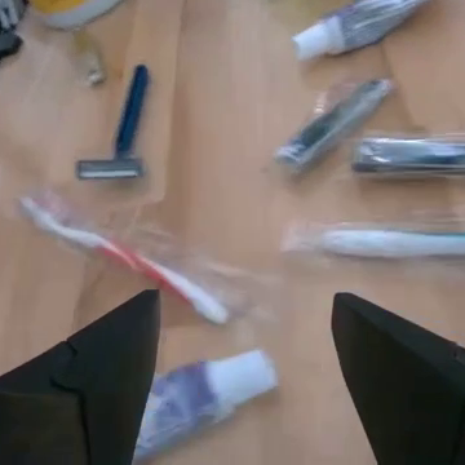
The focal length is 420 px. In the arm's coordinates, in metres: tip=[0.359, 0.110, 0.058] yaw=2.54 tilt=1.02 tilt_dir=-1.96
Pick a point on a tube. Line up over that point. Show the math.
Tube: pixel (193, 388)
Spot straight below the gripper: (301, 382)
Gap right in the picture ≈ -0.038 m
Gap up in the picture ≈ -0.003 m
Picture right, in the arm's axes = (cos(yaw), sin(yaw)) = (cos(2.54), sin(2.54)) = (-0.824, 0.566)
Picture up, in the arm's axes = (-sin(yaw), cos(yaw)) = (-0.566, -0.824)
Move = gap right · picture right + gap up · picture up = -0.038 · (-0.824, 0.566) + (-0.003) · (-0.566, -0.824) = (0.033, -0.019) m
Target = tip + move = (0.359, 0.110) + (0.033, -0.019) = (0.392, 0.091) m
Length of the move = √(0.033² + (-0.019)²) = 0.038 m
Lined up to begin with (within 0.02 m)? 0.038 ≥ 0.02, so no
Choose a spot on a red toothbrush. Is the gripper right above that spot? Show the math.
Red toothbrush: pixel (123, 258)
Spot straight below the gripper: (301, 382)
Gap right in the picture ≈ -0.083 m
Gap up in the picture ≈ 0.069 m
Picture right, in the arm's axes = (cos(yaw), sin(yaw)) = (cos(2.54), sin(2.54)) = (-0.824, 0.566)
Picture up, in the arm's axes = (-sin(yaw), cos(yaw)) = (-0.566, -0.824)
Move = gap right · picture right + gap up · picture up = -0.083 · (-0.824, 0.566) + 0.069 · (-0.566, -0.824) = (0.029, -0.104) m
Target = tip + move = (0.359, 0.110) + (0.029, -0.104) = (0.388, 0.006) m
Length of the move = √(0.029² + (-0.104)²) = 0.108 m
Lined up (within 0.02 m)? 0.108 ≥ 0.02, so no
